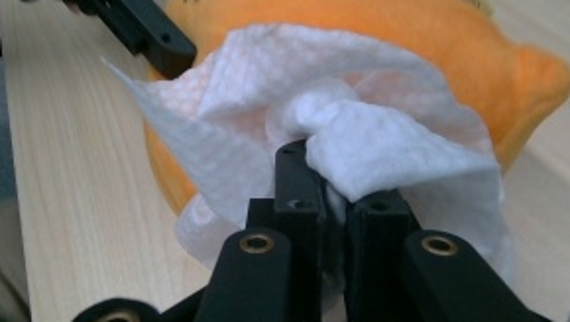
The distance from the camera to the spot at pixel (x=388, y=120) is 9.1 centimetres.
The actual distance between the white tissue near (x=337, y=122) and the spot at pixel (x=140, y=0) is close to 8.8 centimetres.
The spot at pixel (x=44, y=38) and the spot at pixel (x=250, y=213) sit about 28.9 centimetres from each other.
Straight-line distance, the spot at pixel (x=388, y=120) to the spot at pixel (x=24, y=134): 23.0 centimetres.
